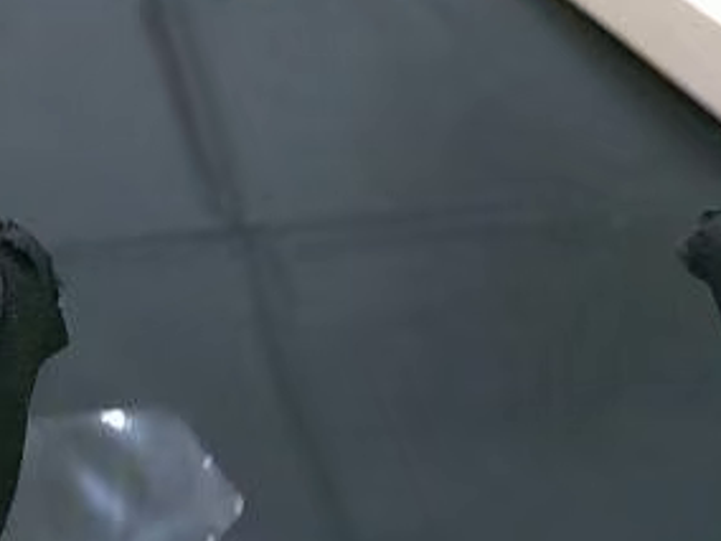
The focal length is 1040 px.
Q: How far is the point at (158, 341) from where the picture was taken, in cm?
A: 27
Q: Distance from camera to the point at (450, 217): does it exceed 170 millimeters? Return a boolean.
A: True
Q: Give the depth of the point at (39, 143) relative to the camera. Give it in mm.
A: 333
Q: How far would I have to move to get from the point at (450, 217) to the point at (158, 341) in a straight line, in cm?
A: 10
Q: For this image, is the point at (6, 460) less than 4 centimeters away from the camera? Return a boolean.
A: False
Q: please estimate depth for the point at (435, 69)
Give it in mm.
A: 403
